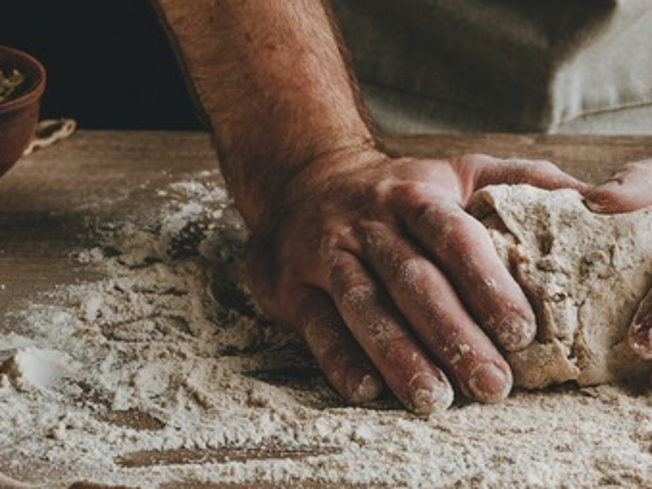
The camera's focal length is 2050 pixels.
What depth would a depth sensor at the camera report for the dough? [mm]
The camera is 836 millimeters from the dough.
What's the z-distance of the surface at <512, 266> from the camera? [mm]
Depth: 841 millimeters.
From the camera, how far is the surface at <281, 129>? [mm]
Depth: 919 millimeters.
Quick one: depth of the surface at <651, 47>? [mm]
Somewhere near 1115 millimeters.
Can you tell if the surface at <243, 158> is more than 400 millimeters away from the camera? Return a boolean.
true
